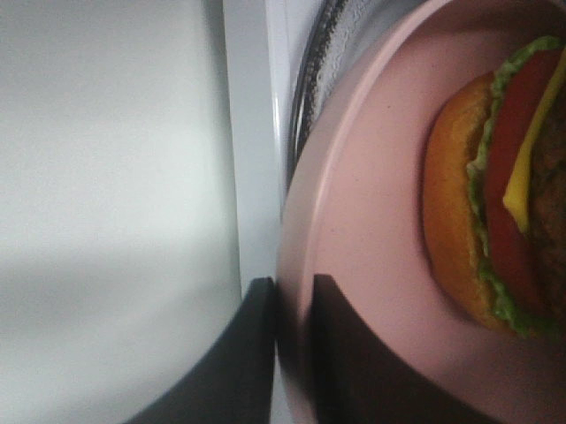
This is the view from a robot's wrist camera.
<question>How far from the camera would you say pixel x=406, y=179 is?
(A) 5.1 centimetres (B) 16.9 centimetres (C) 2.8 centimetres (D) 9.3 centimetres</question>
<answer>(B) 16.9 centimetres</answer>
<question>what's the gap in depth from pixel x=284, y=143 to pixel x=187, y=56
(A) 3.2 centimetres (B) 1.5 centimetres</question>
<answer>(A) 3.2 centimetres</answer>
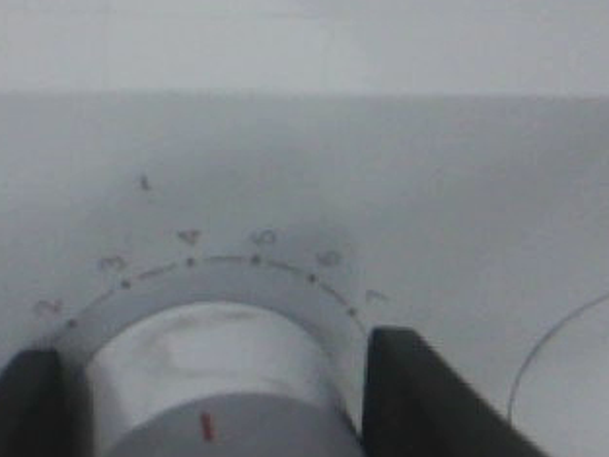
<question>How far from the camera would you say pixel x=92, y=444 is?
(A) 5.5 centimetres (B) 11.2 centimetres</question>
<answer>(B) 11.2 centimetres</answer>
